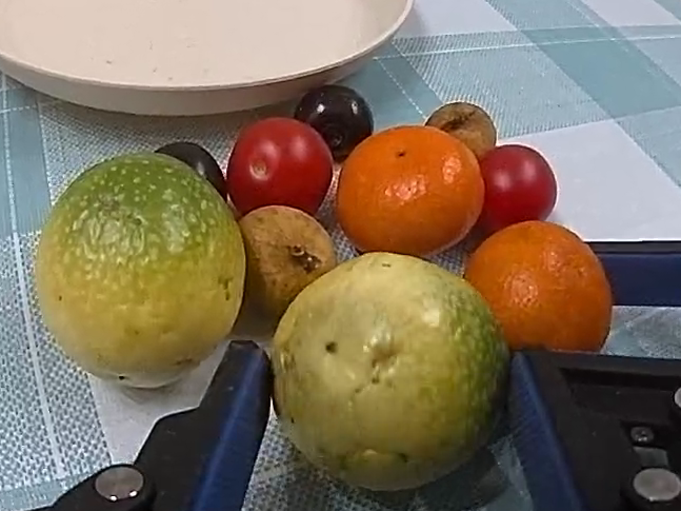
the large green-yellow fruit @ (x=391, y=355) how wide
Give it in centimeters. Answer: 4.4 centimeters.
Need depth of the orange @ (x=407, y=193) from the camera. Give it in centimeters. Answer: 16.9 centimeters.
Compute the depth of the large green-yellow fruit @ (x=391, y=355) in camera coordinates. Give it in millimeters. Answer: 108 millimeters.
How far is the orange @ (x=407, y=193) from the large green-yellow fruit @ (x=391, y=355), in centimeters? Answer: 6.6 centimeters.
